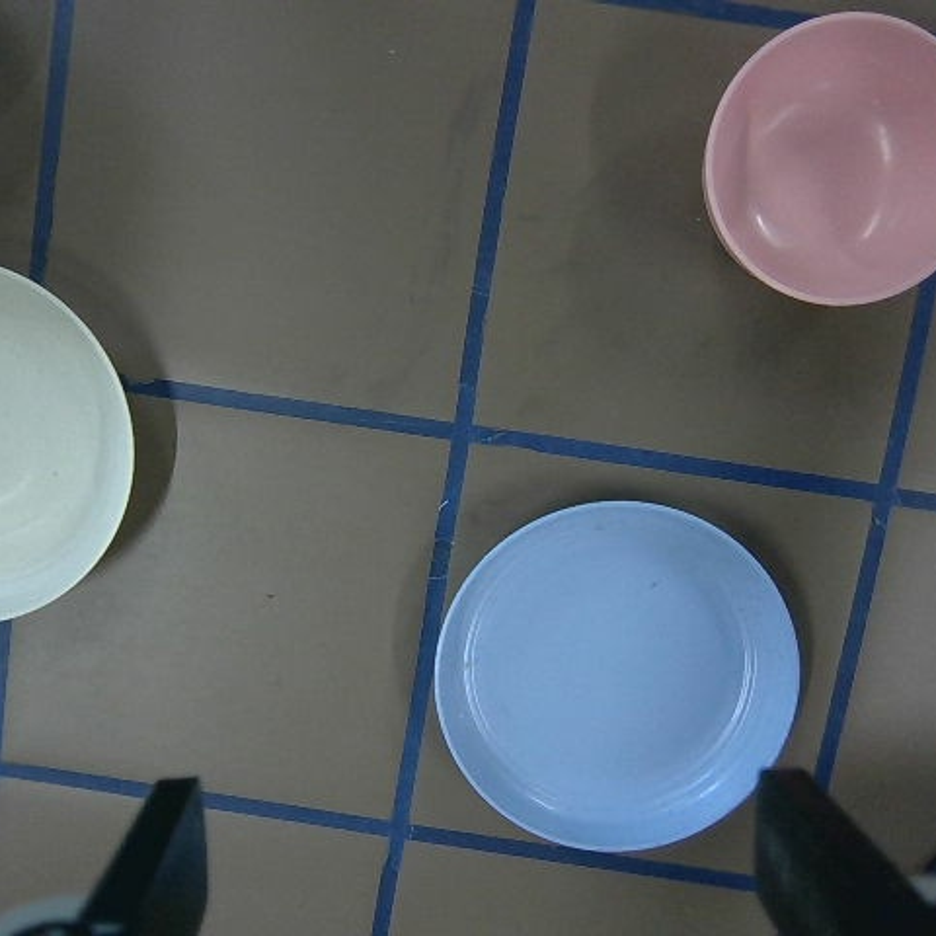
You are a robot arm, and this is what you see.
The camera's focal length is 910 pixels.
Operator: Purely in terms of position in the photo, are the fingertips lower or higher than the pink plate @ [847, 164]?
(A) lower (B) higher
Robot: (A)
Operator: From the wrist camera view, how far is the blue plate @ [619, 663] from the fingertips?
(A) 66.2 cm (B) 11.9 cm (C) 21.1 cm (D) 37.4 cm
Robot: (D)
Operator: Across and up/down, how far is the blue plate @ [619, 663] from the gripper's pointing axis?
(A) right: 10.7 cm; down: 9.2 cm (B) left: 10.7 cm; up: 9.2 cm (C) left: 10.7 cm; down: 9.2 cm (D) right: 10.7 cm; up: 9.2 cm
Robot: (A)
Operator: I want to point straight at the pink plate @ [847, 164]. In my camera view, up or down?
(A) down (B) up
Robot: (B)
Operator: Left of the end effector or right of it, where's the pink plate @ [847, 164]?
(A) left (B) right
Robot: (B)
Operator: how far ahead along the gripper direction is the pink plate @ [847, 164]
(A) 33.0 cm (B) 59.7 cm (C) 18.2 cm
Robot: (A)
